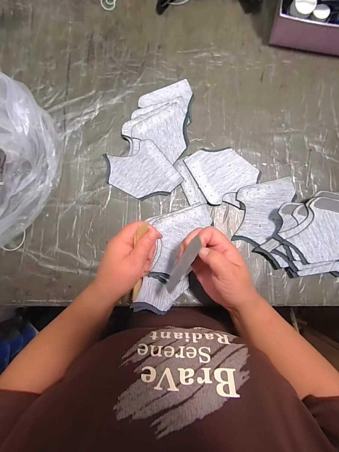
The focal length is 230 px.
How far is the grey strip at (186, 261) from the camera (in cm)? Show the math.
Edge pixels: (199, 237), (168, 292)
Real span: about 8.6 cm
Apparent span = sqrt((199 - 168)^2 + (292 - 237)^2) = 63 px
Depth = focal length * real span / apparent span = 230 * 8.6 / 63 = 31.4 cm
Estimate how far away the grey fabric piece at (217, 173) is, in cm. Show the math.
Edge pixels: (205, 199), (257, 169)
Real span: about 11.3 cm
Apparent span = sqrt((257 - 205)^2 + (199 - 169)^2) = 60 px
Depth = focal length * real span / apparent span = 230 * 11.3 / 60 = 43.3 cm
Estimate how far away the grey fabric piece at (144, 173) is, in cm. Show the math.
Edge pixels: (108, 179), (183, 179)
Real span: about 14.0 cm
Apparent span = 183 - 108 = 75 px
Depth = focal length * real span / apparent span = 230 * 14.0 / 75 = 42.9 cm
